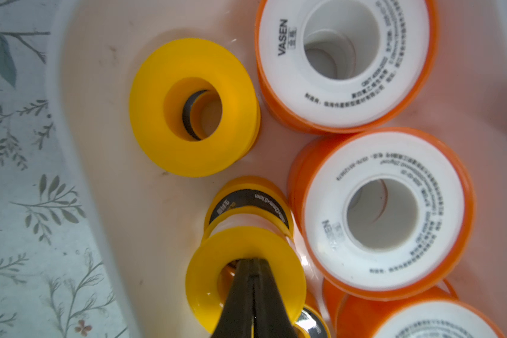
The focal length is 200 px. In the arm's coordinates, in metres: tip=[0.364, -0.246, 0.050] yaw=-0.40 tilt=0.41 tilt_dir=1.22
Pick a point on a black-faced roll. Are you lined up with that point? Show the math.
Black-faced roll: pixel (248, 199)
Where the gripper would land: (258, 270)
Offset right in the picture: about -0.006 m
Offset up in the picture: about 0.028 m
Picture right, in the arm's axes = (cos(yaw), sin(yaw)) = (cos(-0.40), sin(-0.40)) = (0.921, -0.389)
Picture up, in the arm's axes = (-sin(yaw), cos(yaw)) = (0.389, 0.921)
Move = offset right * picture right + offset up * picture up = -0.006 * (0.921, -0.389) + 0.028 * (0.389, 0.921) = (0.005, 0.028) m
New position = tip + move = (0.364, -0.246) + (0.005, 0.028) = (0.369, -0.218) m
Distance to move = sqrt(0.005^2 + 0.028^2) = 0.028 m
Lined up (within 0.02 m)? 0.028 >= 0.02, so no
